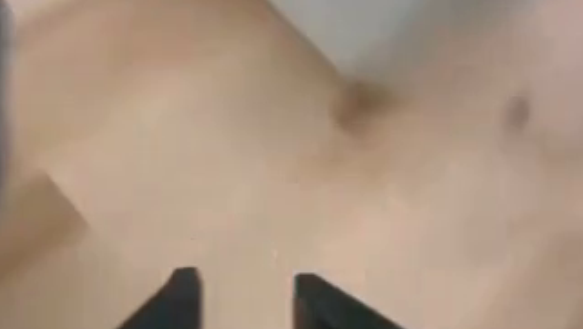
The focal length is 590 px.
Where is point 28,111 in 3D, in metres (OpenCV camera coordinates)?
(-0.091, -0.019, 0.193)

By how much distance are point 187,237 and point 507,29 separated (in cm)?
16.9

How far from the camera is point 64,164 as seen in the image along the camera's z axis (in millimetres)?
190

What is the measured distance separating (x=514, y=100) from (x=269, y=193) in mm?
115

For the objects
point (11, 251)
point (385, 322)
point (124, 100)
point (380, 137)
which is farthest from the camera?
point (380, 137)

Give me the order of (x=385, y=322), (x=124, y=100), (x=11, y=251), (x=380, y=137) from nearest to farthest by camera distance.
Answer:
(x=385, y=322) → (x=11, y=251) → (x=124, y=100) → (x=380, y=137)

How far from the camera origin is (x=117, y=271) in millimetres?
182

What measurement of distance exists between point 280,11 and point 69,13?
0.265 ft

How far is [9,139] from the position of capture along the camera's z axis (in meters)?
0.187

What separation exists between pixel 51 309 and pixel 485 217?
160mm

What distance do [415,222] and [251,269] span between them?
6.5 cm

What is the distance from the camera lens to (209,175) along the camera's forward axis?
0.673 ft

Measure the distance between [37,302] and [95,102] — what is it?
7.3 centimetres

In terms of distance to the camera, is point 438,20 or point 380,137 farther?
point 380,137

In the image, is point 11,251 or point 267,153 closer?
point 11,251

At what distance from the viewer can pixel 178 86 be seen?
21.5 cm

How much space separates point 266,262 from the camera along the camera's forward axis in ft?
0.654

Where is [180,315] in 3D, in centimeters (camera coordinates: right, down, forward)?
(-1.6, 2.2, 8.4)

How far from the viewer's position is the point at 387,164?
9.01 inches

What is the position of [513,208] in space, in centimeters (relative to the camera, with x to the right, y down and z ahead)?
(8.2, 1.7, 23.8)

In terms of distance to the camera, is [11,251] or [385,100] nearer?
[11,251]

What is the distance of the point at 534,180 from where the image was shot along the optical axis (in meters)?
0.246

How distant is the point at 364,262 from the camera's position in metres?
0.211
